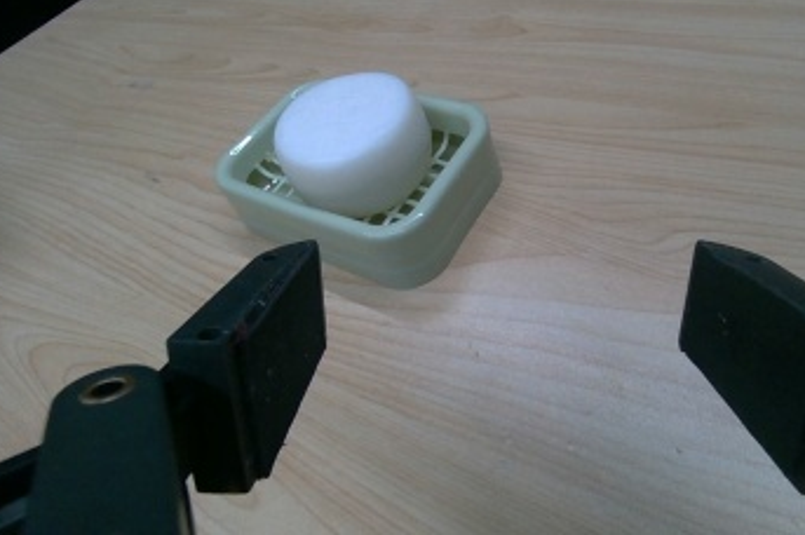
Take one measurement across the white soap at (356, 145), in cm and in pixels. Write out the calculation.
Actual size ≈ 6.5 cm
Edge pixels: (275, 145), (430, 145)
Apparent size = 430 - 275 = 155 px
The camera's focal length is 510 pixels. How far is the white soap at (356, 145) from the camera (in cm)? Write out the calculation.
Depth = focal length · actual size / apparent size = 510 · 6.5 / 155 = 21.4 cm
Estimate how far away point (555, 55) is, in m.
0.298
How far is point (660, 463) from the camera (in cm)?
15.8
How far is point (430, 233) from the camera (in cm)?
20.4
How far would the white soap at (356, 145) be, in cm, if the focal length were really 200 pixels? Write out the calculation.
Depth = focal length · actual size / apparent size = 200 · 6.5 / 155 = 8.4 cm
